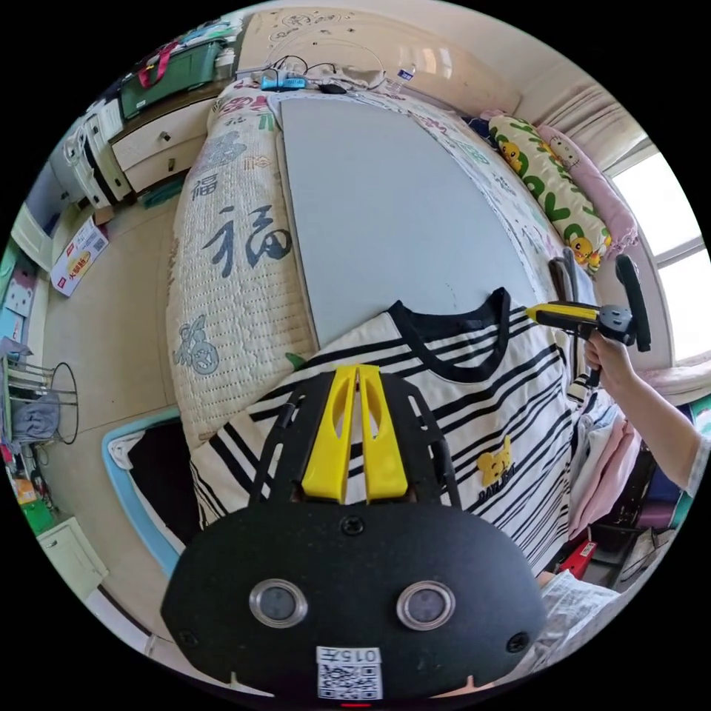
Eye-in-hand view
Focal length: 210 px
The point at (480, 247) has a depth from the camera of 11 in.
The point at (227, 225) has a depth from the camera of 8 in.
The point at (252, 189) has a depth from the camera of 8 in.
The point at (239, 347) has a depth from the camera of 7 in.
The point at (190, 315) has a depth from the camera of 7 in.
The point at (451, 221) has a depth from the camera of 11 in.
